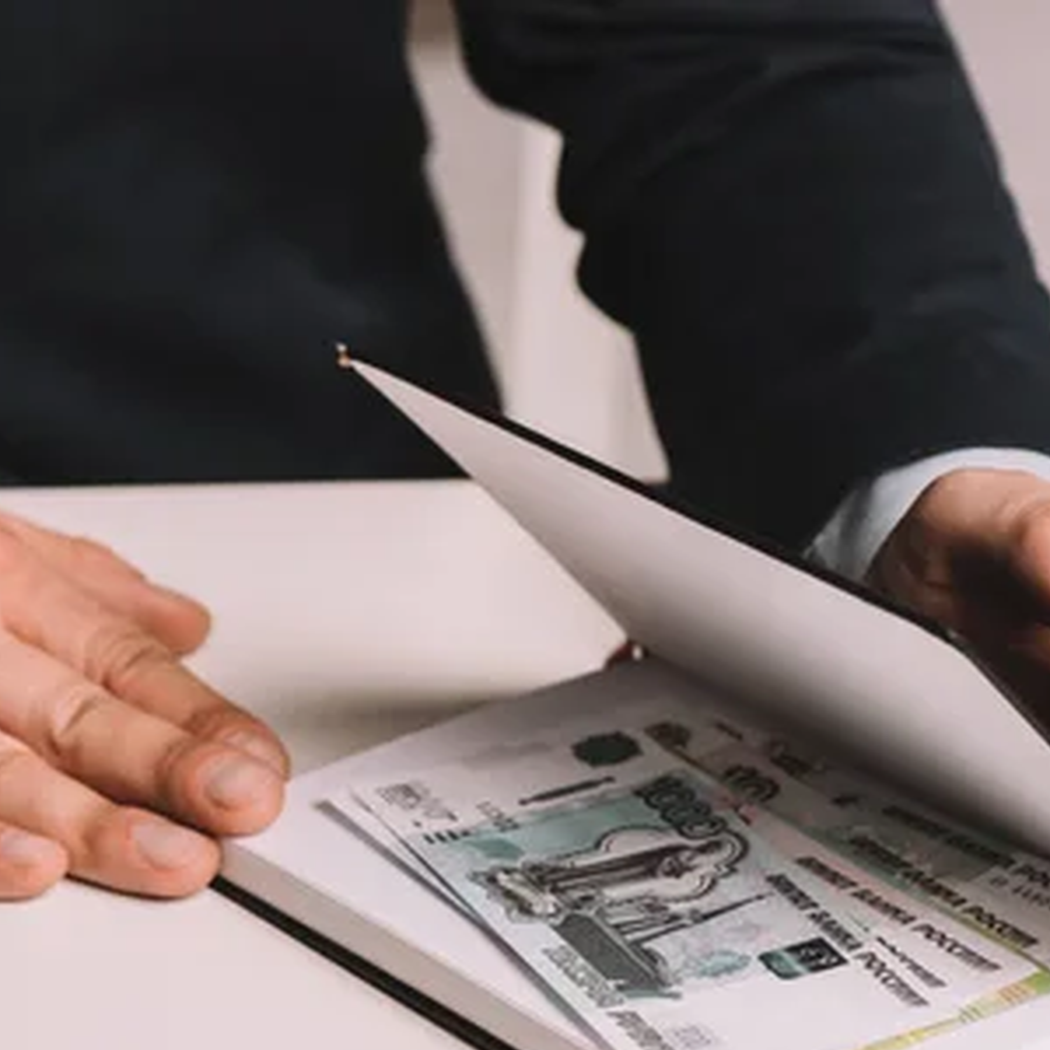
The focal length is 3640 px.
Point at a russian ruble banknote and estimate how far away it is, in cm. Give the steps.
Position in the image: (680, 904)
Endpoints: (351, 792), (953, 1009)
Span in the image = sqrt((953 - 351)^2 + (1009 - 792)^2) = 640 px
True span ≈ 14.1 cm
Depth = focal length * true span / span in the image = 3640 * 14.1 / 640 = 80.2 cm
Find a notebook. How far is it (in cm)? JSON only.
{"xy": [649, 908], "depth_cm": 80.5}
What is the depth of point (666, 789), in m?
0.856
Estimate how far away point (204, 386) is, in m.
1.169
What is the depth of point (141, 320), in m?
1.143
